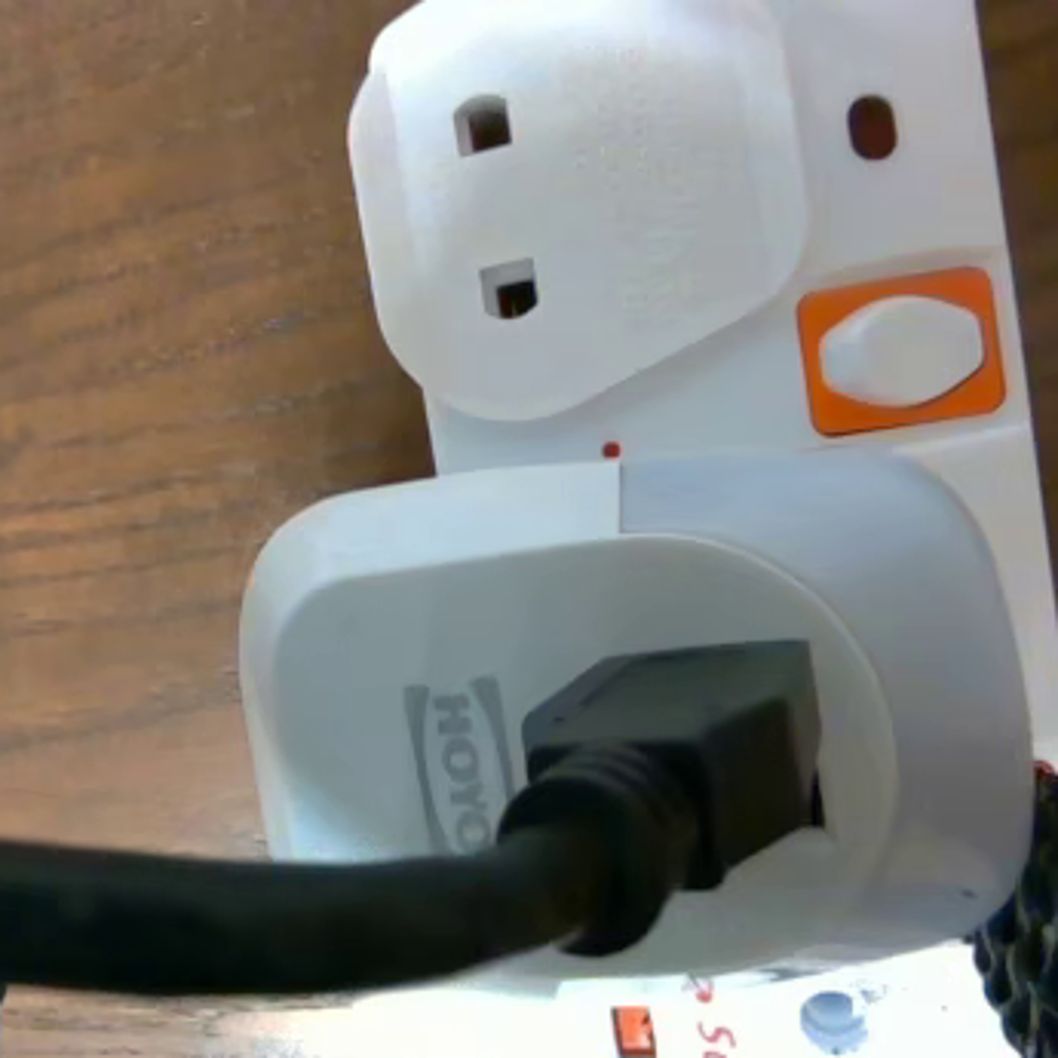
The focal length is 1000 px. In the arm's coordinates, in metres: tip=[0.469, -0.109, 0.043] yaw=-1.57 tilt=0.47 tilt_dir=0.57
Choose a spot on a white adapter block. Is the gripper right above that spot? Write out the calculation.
White adapter block: at (455, 587)
Where the gripper would land: (538, 771)
Error right in the image ≈ 0.003 m
Error up in the image ≈ 0.032 m
Image right, in the arm's axes = (cos(yaw), sin(yaw)) = (cos(-1.57), sin(-1.57)) = (0.001, -1.000)
Image up, in the arm's axes = (-sin(yaw), cos(yaw)) = (1.000, 0.001)
Move = error right · image right + error up · image up = 0.003 · (0.001, -1.000) + 0.032 · (1.000, 0.001) = (0.032, -0.003) m
Goal = tip + move = (0.469, -0.109) + (0.032, -0.003) = (0.501, -0.112) m
Distance to move = √(0.032² + (-0.003)²) = 0.032 m
Lined up (within 0.02 m)? 0.032 ≥ 0.02, so no
